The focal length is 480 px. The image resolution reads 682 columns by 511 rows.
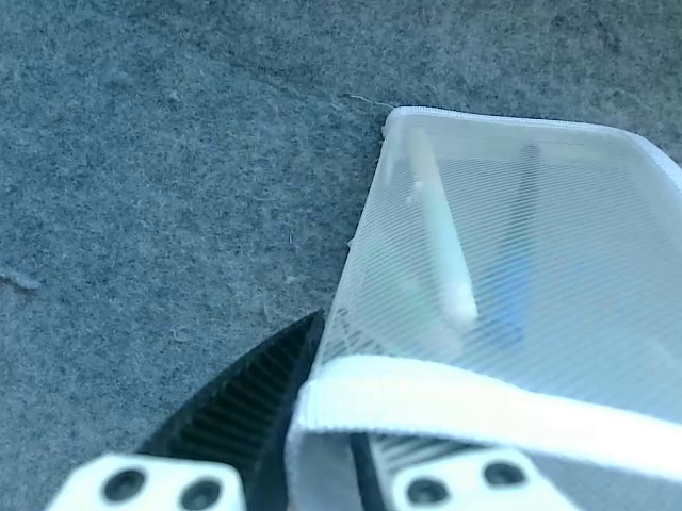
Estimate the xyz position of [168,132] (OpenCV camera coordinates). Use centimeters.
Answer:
(-9.4, -6.8, 26.4)

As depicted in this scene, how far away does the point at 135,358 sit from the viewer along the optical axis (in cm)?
27.5

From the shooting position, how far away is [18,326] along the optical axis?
0.28 metres

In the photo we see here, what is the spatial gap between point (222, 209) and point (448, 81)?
140 millimetres

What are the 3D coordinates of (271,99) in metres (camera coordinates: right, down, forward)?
(-0.038, -0.085, 0.260)

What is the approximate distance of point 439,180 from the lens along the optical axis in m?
0.24

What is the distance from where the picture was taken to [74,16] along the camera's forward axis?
257mm

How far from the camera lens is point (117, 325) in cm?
27.3

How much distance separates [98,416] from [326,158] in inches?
7.75

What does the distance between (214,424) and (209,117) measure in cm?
20.7

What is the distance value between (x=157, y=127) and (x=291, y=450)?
8.67 inches

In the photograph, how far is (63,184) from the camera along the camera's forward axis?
0.878 ft

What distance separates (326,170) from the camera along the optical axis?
0.26 metres

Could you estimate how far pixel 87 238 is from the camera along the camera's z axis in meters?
0.27

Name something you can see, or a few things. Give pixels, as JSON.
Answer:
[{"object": "blue pen", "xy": [517, 282]}, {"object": "white pen", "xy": [442, 245]}]
